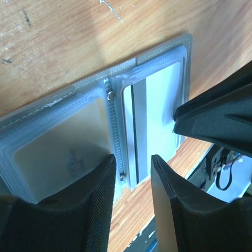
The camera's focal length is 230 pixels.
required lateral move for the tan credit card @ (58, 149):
Left.
